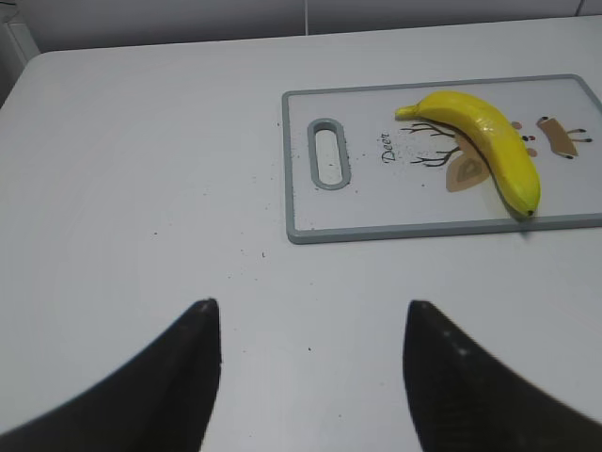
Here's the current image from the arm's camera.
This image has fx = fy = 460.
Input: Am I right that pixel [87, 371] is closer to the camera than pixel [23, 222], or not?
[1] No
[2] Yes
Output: [2] Yes
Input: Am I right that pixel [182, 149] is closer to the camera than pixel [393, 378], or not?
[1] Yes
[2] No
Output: [2] No
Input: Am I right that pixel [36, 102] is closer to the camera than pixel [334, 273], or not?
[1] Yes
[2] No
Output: [2] No
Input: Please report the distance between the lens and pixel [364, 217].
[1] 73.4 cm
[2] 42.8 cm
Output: [2] 42.8 cm
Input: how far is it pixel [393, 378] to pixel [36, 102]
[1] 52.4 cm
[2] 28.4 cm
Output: [1] 52.4 cm
